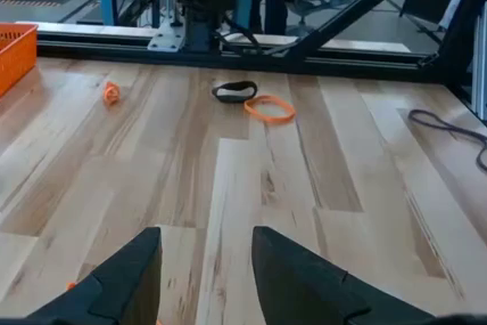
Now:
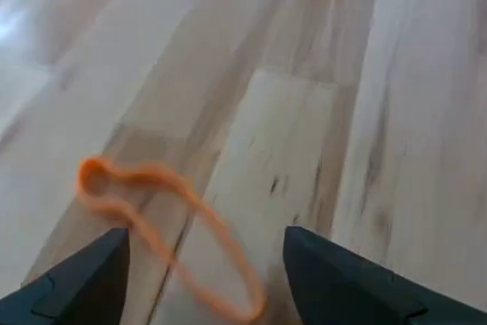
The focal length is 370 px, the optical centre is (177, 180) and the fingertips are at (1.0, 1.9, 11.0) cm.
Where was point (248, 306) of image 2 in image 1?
out of view
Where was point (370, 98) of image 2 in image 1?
[213, 235]
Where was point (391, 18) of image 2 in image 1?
[222, 190]
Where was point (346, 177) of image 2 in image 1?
[204, 274]
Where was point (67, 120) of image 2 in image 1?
[52, 265]
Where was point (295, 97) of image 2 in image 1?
[176, 238]
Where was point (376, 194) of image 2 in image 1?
[218, 281]
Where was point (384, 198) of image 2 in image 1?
[222, 283]
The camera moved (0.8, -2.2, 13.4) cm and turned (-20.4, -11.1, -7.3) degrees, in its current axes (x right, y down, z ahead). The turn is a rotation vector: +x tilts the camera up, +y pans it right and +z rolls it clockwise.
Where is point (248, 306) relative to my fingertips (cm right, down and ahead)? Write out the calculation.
In image 1: out of view, so can't triangulate
Depth by eye: about 11.0 cm
Right of the camera = (x - centre x) * depth / focal length = (248 - 177) * 11.0 / 370 = 2.1 cm
Down from the camera = (y - centre y) * depth / focal length = (306 - 180) * 11.0 / 370 = 3.7 cm
Offset = (right, down, depth) - fingertips = (2.1, 3.7, 11.0) - (1.0, 1.9, 11.0) = (1.1, 1.8, 0.0) cm
Between the fingers? maybe
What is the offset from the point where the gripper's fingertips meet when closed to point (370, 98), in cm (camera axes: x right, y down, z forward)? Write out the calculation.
In image 1: (213, 235)
Lens distortion: small
Without the rotation = (213, 235) rotated by (20.4, 11.1, 7.3) degrees = (290, 110)
Parallax in x = 290 - 370 = -80 px
Pixels from centre = 290 - 177 = 113 px
Depth = (focal length * move right - pixels from centre * move ahead) / parallax = (370 * 0.8 - 113 * 13.4) / (-80) = (296 - 1514.2) / (-80) = -1218.2 / (-80) = 15.2 cm
Right of the camera = (x - centre x) * depth / focal length = (370 - 177) * 15.2 / 370 = 7.9 cm
Down from the camera = (y - centre y) * depth / focal length = (98 - 180) * 15.2 / 370 = -3.4 cm
Offset = (right, down, depth) - fingertips = (7.9, -3.4, 15.2) - (1.0, 1.9, 11.0) = (6.9, -5.3, 4.2) cm
Between the fingers? no
